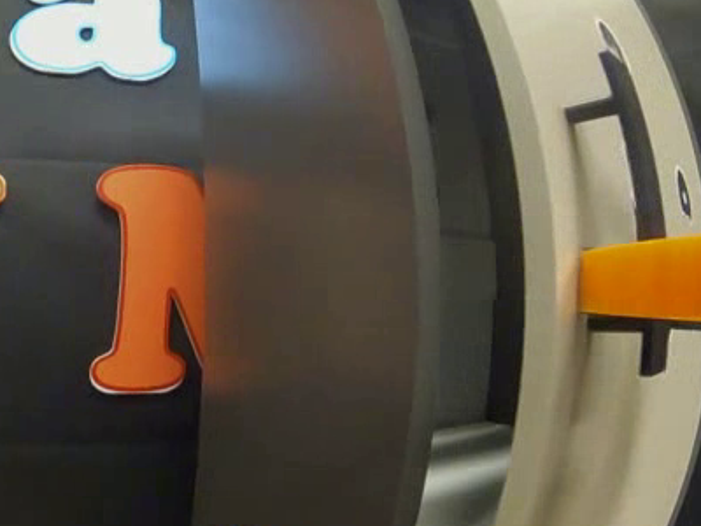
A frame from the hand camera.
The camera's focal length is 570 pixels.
<question>Compute the depth of the spot at pixel x=146, y=234 in camera coordinates. Measure in m. Just the number.</question>
<answer>0.621</answer>
<question>Can you tell how far the spot at pixel x=391, y=142 is from the camera? Measure in m. Just the number.</question>
<answer>0.279</answer>
<question>Give the depth of the spot at pixel x=430, y=442 relative to the camera. Measure in m. Just the number.</question>
<answer>0.258</answer>
